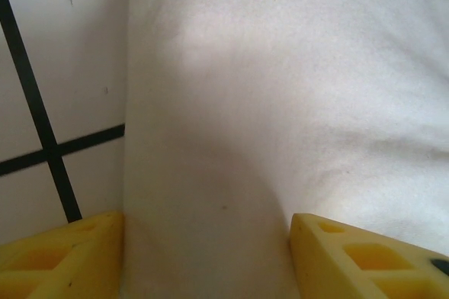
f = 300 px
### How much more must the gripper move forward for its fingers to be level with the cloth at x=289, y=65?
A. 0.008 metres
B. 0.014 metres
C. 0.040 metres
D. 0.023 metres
C

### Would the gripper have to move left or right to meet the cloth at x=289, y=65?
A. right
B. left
A

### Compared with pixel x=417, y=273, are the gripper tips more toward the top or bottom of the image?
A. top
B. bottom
A

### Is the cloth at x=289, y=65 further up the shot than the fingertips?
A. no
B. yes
B

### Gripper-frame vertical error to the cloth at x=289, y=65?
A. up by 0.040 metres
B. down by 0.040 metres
A

